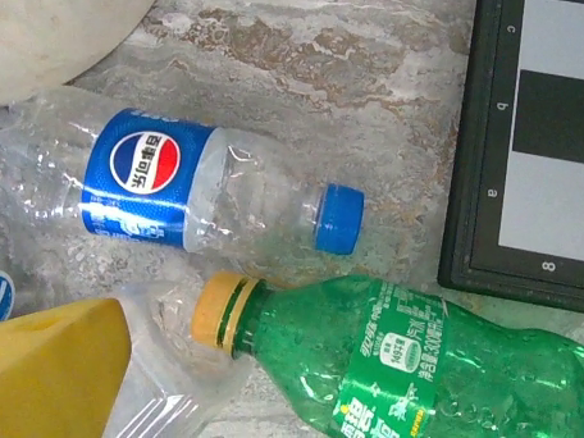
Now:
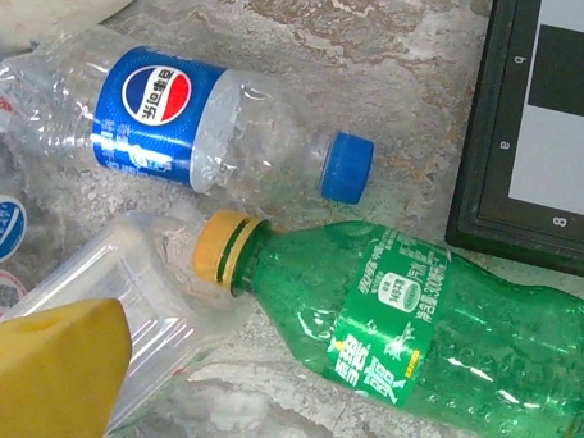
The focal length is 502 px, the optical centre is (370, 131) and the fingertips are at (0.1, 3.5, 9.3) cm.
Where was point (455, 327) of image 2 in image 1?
[455, 382]
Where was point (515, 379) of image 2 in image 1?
[516, 431]
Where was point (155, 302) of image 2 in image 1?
[158, 380]
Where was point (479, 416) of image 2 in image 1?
out of view
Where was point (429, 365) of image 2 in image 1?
[433, 423]
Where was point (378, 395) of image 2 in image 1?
out of view
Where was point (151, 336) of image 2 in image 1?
[157, 414]
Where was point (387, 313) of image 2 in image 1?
[390, 374]
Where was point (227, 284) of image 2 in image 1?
[228, 349]
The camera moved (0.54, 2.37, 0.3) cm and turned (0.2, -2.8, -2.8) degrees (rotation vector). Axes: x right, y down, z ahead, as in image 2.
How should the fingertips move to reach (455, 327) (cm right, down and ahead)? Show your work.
Same point in image 1: (455, 382)
Lens distortion: small
Corrected for the turn = (455, 382) rotated by (-0.2, 2.8, 2.8) degrees = (468, 391)
Parallax in y = 391 − 327 = 64 px
Pixels from centre = 391 − 131 = 260 px
Depth = (focal length × move down − pixels from centre × move ahead) ÷ parallax = (502 × 2.37 − 260 × 0.3) ÷ 64 = (1189.74 − 78) ÷ 64 = 1111.74 ÷ 64 = 17.4 cm
Right of the camera = (x − centre x) × depth ÷ focal length = (455 − 370) × 17.4 ÷ 502 = 2.9 cm
Down from the camera = (y − centre y) × depth ÷ focal length = (327 − 131) × 17.4 ÷ 502 = 6.8 cm
Offset = (right, down, depth) − fingertips = (2.9, 6.8, 17.4) − (0.1, 3.5, 9.3) = (2.8, 3.3, 8.1) cm
Between the fingers? no
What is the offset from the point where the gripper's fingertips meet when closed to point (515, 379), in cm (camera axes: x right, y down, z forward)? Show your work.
Same point in image 1: (516, 431)
Lens distortion: small
Corrected for the turn = (516, 431) rotated by (-0.2, 2.8, 2.8) degrees = (528, 445)
Parallax in y = 445 − 379 = 66 px
Pixels from centre = 445 − 131 = 314 px
Depth = (focal length × move down − pixels from centre × move ahead) ÷ parallax = (502 × 2.37 − 314 × 0.3) ÷ 66 = (1189.74 − 94.2) ÷ 66 = 1095.54 ÷ 66 = 16.6 cm
Right of the camera ≈ 4.9 cm
Down from the camera ≈ 8.3 cm
Offset = (right, down, depth) − fingertips = (4.9, 8.3, 16.6) − (0.1, 3.5, 9.3) = (4.8, 4.8, 7.3) cm
Between the fingers? no
